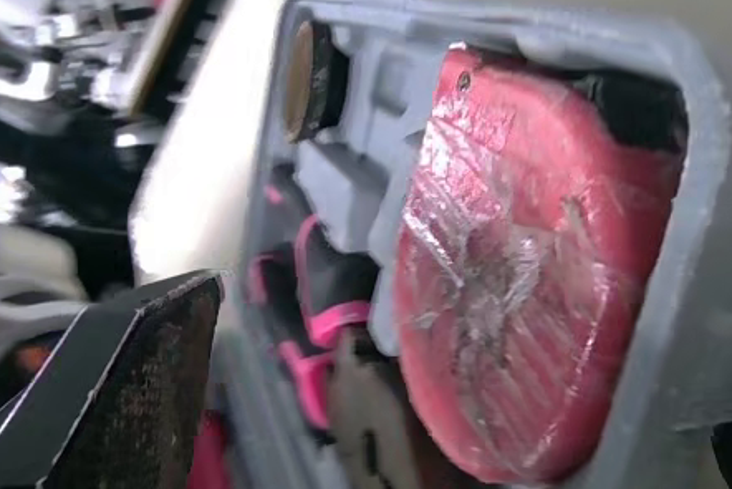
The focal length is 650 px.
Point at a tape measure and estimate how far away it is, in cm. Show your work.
Pixel: (527, 284)
Opposite edges: (464, 469), (571, 82)
Span in the image = √((571 - 464)² + (469 - 82)²) = 402 px
True span ≈ 5.5 cm
Distance = focal length · true span / span in the image = 650 · 5.5 / 402 = 8.9 cm
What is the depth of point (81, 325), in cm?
7.2
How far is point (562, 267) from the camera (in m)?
0.078
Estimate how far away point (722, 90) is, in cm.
6.1
